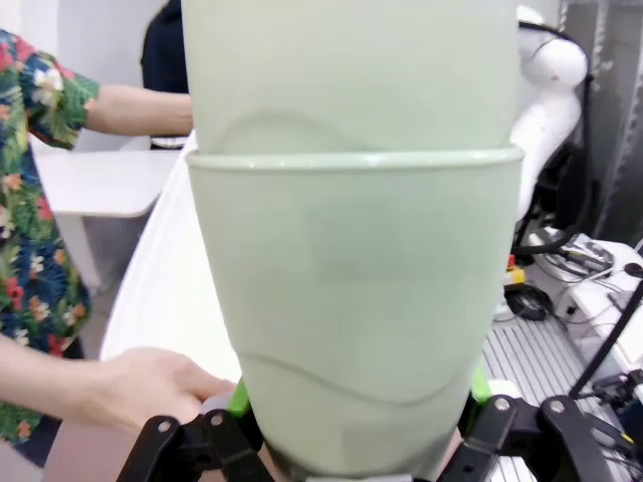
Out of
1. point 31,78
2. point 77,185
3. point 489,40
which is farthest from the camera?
point 77,185

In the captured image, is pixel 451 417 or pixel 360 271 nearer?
pixel 360 271

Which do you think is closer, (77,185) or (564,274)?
(564,274)

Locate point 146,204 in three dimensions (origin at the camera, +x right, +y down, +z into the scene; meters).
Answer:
(-0.541, -0.134, 1.015)

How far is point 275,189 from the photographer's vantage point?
0.062 meters

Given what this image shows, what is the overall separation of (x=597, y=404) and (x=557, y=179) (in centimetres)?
209.3

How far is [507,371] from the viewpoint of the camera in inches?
29.45

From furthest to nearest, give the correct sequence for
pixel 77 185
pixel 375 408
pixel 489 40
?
pixel 77 185
pixel 375 408
pixel 489 40

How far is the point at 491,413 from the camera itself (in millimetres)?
88

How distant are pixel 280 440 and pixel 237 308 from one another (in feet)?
0.145

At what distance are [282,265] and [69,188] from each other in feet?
4.557

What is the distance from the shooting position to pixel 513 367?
2.493 feet

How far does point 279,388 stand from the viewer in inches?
3.29

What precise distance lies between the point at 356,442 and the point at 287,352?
32mm

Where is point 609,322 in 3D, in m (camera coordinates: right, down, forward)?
(0.759, 0.198, 0.744)

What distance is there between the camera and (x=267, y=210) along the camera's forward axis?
64 millimetres

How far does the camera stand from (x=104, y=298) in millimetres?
1867

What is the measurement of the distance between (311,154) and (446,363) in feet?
0.181

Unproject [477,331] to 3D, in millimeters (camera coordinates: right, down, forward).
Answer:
(37, 20, 81)

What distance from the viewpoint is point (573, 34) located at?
2602 millimetres

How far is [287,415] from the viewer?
0.087 meters

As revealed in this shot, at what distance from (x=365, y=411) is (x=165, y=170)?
135.6 centimetres

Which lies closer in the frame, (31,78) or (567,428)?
(567,428)
